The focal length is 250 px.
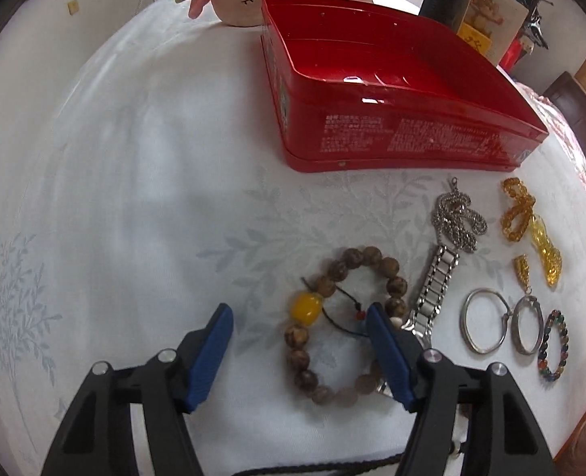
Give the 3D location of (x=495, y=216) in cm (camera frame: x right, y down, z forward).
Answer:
(16.8, -2.0, 15.4)

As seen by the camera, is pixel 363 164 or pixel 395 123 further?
pixel 363 164

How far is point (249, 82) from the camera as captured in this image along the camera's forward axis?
7.63 inches

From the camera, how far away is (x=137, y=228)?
0.449 ft

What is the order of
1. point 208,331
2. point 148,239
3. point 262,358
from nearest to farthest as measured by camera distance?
point 208,331, point 262,358, point 148,239

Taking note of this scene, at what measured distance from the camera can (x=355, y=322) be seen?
12.1 centimetres

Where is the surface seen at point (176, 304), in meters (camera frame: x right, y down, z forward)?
(-0.064, 0.036, 0.121)

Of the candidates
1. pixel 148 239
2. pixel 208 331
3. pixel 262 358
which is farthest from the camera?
pixel 148 239

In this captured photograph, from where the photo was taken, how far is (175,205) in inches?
5.64

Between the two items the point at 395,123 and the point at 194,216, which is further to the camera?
the point at 194,216

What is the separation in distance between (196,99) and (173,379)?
0.21m

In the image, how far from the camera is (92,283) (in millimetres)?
122

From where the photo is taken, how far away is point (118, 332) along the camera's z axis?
0.367ft

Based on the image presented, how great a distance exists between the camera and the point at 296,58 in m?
0.22

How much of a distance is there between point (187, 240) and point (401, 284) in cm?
12.2

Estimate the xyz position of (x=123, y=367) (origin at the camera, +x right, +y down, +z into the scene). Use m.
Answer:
(-0.100, 0.074, 0.104)

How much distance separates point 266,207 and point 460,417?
0.601ft

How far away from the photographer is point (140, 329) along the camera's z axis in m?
0.11

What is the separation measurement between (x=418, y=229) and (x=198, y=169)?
150mm

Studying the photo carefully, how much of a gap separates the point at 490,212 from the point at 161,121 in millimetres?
286

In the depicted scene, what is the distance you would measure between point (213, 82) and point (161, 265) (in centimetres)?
17.7

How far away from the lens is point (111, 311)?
0.12m

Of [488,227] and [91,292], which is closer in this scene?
[91,292]
